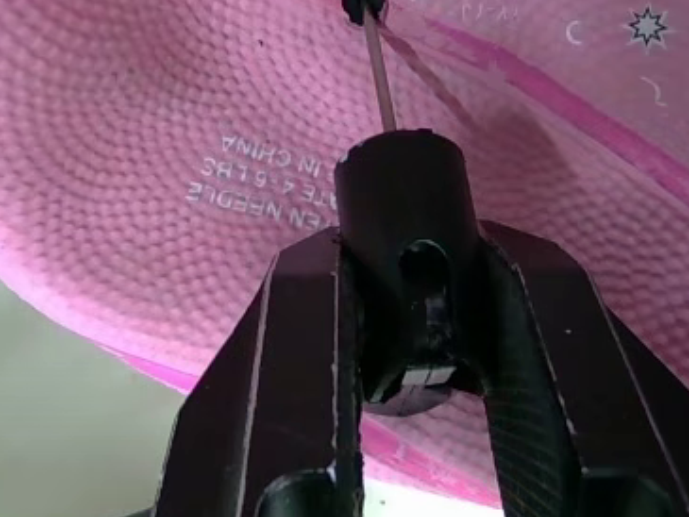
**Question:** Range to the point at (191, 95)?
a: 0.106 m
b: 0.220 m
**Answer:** a

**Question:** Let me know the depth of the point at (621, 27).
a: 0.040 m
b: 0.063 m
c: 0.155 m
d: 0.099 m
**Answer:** d

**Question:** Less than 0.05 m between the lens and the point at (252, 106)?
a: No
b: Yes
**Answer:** a

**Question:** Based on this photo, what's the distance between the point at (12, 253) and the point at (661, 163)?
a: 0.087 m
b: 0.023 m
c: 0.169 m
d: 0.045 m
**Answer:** a

